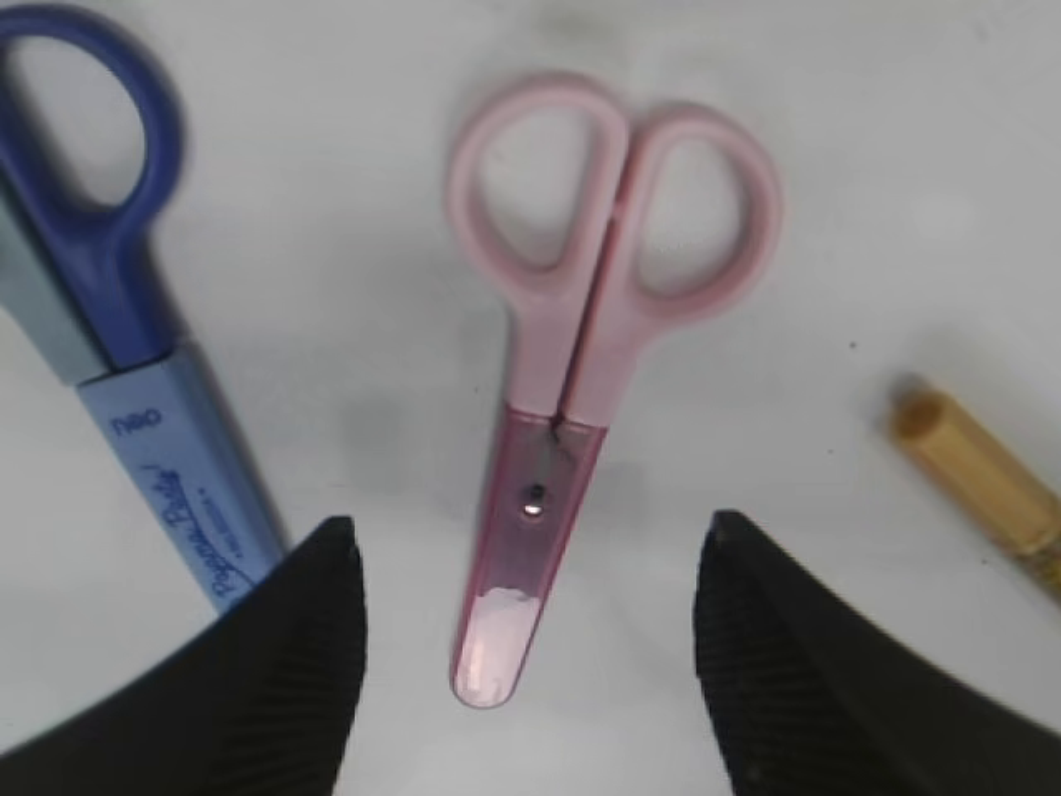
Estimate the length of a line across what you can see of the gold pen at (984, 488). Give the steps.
Physical size ≈ 1.3 cm
Edge pixels: (963, 511), (1017, 456)
Size in the image = sqrt((1017 - 963)^2 + (511 - 456)^2) = 77 px
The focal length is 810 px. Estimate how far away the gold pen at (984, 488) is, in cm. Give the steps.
Depth = focal length * physical size / size in the image = 810 * 1.3 / 77 = 13.7 cm
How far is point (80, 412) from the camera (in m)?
0.144
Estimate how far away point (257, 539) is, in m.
0.148
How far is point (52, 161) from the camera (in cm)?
12.6
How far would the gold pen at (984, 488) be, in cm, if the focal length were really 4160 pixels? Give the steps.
Depth = focal length * physical size / size in the image = 4160 * 1.3 / 77 = 70.2 cm
